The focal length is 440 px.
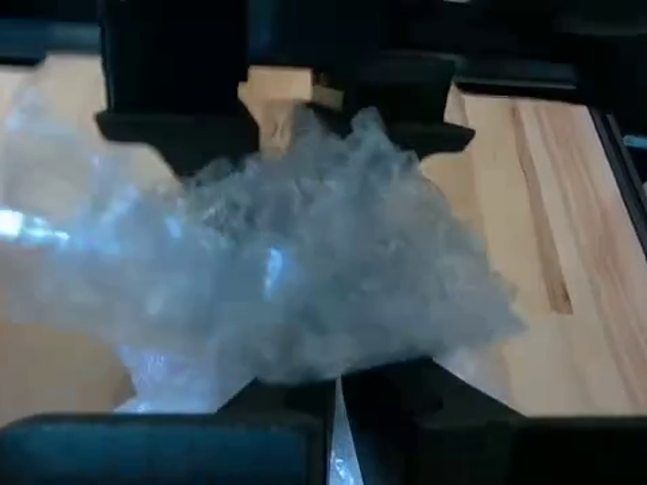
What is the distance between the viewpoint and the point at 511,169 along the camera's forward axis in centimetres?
33.4

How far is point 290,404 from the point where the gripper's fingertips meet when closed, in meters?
0.051

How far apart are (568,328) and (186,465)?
0.922 ft

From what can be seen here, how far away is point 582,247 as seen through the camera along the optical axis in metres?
0.303

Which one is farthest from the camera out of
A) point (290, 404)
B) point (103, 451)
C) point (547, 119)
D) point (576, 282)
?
point (547, 119)

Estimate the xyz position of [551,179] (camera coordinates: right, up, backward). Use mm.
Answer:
(170, 47, -335)

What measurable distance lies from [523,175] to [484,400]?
305 millimetres

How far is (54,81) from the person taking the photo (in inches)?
11.90

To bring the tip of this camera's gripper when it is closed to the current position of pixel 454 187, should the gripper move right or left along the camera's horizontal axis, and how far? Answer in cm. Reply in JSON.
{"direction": "right", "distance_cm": 8.8}

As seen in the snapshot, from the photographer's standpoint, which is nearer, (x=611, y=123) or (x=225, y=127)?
(x=225, y=127)

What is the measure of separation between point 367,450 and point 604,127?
40.4cm

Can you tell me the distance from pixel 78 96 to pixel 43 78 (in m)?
0.033

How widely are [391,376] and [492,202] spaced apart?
0.269 meters

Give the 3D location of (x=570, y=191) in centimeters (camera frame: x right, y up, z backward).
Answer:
(18.1, 3.7, -33.1)

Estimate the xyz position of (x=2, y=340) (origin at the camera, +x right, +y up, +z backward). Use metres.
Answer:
(-0.158, -0.048, -0.202)

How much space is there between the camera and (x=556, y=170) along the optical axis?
34.2 cm

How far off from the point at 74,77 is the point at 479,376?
1.102 ft

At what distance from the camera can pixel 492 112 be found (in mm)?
368

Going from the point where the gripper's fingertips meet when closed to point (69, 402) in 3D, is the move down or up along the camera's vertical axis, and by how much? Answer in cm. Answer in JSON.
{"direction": "down", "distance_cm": 5.4}

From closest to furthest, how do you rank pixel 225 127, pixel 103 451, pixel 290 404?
1. pixel 103 451
2. pixel 290 404
3. pixel 225 127

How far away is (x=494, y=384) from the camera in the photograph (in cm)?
23.8

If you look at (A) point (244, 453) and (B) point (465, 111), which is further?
(B) point (465, 111)

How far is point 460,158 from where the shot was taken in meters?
0.331

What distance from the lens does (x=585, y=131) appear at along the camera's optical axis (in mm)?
374

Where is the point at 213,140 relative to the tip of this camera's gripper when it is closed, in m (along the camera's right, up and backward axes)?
(-0.032, 0.047, -0.003)

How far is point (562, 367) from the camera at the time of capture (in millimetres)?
251

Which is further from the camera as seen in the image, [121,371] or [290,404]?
[121,371]
